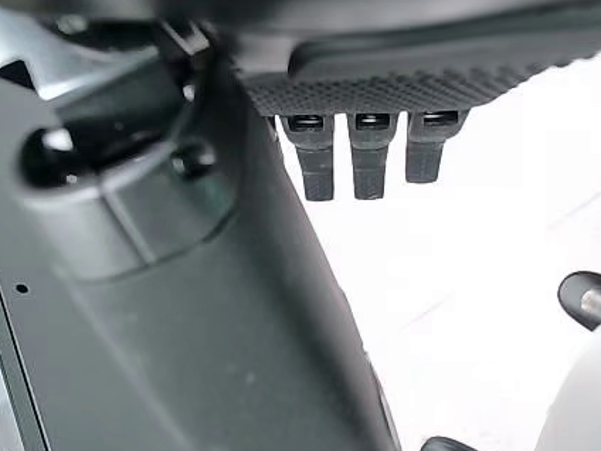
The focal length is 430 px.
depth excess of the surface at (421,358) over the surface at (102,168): 0.60 m.
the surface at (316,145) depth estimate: 0.14 m.
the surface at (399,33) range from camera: 0.06 m.
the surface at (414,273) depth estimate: 0.68 m.
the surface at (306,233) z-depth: 0.08 m.
